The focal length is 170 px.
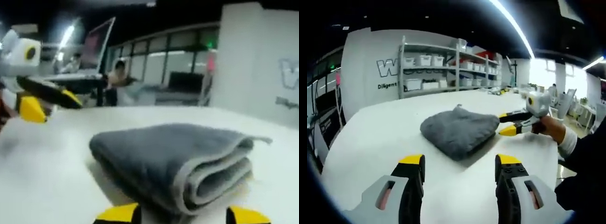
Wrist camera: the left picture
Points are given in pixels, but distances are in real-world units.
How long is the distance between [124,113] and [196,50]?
3.64 m

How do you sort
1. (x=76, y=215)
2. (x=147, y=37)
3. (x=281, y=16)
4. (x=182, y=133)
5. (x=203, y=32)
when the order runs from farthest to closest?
(x=147, y=37) > (x=203, y=32) > (x=281, y=16) > (x=182, y=133) > (x=76, y=215)

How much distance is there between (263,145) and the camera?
0.38 metres

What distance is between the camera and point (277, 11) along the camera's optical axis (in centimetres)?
181.7

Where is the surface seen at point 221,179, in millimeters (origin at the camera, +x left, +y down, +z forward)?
(-66, 63, 136)

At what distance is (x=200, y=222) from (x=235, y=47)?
2842mm

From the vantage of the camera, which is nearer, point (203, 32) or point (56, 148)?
point (56, 148)

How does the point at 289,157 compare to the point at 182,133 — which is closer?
the point at 182,133

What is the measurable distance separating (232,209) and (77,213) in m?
0.14

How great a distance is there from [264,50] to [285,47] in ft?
1.22

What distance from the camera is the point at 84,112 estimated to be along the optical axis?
58.2 cm

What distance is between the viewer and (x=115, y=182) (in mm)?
186

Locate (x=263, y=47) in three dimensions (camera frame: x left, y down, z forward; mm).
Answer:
(-1784, -1137, 2111)

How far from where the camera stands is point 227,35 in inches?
95.71

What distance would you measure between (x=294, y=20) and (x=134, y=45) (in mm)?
4742

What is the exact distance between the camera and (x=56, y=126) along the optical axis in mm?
392

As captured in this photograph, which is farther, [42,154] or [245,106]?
[245,106]

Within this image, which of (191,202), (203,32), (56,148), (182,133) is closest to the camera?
(191,202)

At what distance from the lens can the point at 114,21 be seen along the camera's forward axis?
23.80 inches

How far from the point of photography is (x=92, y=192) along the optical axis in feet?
0.55

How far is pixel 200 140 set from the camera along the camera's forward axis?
0.19 meters

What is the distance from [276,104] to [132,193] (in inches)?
104.76

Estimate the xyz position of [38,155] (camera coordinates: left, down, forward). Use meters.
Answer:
(0.193, 0.065, 0.232)
